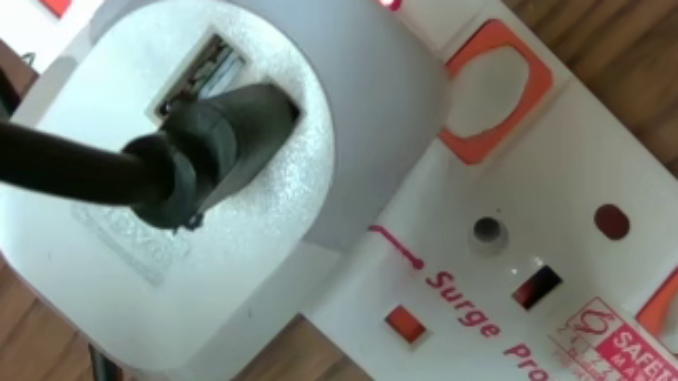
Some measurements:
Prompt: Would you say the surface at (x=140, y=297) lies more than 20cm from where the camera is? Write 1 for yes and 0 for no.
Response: 0

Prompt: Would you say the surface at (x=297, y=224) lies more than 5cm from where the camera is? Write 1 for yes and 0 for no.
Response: 1

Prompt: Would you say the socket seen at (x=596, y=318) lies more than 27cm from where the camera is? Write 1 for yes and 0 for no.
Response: 0

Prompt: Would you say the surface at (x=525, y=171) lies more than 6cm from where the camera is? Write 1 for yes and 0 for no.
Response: 1

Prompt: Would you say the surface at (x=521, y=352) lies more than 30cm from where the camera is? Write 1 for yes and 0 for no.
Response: 0

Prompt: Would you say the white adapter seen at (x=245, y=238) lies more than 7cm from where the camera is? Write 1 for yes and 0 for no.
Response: 1

